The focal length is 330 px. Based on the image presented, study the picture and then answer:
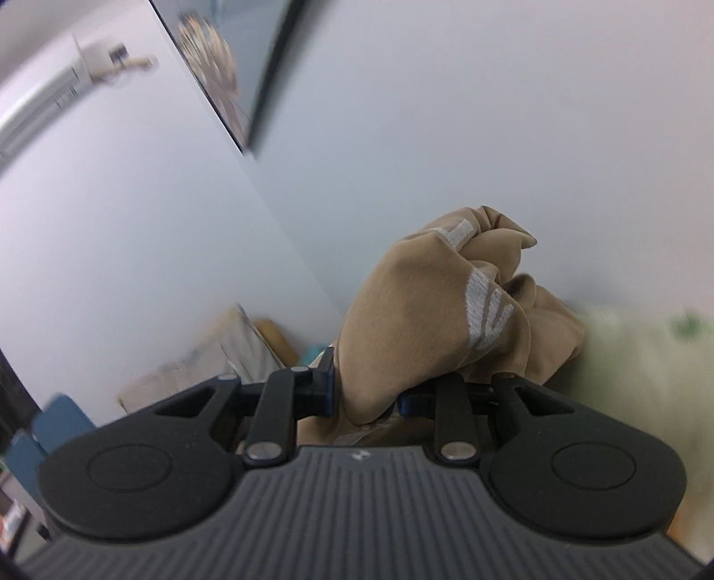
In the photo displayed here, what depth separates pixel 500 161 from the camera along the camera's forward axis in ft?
1.055

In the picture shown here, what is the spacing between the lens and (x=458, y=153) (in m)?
0.362

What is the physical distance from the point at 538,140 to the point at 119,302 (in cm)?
143.9

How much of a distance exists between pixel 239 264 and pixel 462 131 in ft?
3.718

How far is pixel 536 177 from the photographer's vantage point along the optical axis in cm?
29.4

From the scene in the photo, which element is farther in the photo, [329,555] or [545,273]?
[545,273]

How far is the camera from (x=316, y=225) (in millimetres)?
964

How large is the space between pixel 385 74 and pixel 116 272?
127.6 cm

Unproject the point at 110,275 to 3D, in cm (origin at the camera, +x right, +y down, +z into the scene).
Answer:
(-102.6, 0.5, 107.0)

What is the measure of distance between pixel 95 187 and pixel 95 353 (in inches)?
27.45

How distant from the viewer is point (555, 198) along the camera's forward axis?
0.290 meters

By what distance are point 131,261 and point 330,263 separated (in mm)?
827

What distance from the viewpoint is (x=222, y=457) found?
0.050m

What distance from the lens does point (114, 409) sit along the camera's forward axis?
1.069 meters

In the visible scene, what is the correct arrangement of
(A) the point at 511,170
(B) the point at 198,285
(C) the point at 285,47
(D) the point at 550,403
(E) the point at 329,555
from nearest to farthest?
(E) the point at 329,555 → (D) the point at 550,403 → (A) the point at 511,170 → (C) the point at 285,47 → (B) the point at 198,285

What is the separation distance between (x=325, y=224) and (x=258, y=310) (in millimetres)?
602

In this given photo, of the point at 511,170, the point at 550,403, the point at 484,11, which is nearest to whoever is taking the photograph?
the point at 550,403

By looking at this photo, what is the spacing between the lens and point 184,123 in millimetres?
1153

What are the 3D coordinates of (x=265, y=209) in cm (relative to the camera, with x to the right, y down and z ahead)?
(-40.2, -26.7, 132.0)

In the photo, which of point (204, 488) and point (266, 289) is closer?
point (204, 488)

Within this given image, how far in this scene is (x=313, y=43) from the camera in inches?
16.35

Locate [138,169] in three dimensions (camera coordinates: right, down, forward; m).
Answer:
(-0.922, -0.432, 1.095)

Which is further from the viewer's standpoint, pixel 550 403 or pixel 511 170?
pixel 511 170
